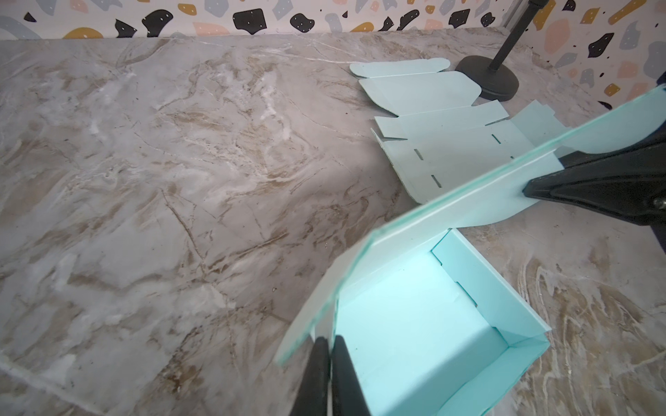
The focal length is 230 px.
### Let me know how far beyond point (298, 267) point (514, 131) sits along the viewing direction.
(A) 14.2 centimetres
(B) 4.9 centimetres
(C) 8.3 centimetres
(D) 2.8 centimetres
(A)

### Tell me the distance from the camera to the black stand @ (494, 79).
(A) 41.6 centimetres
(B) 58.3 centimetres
(A)

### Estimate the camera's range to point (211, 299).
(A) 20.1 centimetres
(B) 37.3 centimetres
(A)

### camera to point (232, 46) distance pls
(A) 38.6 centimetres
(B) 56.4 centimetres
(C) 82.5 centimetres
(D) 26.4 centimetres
(A)

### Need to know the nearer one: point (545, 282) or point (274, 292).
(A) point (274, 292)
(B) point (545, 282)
(A)

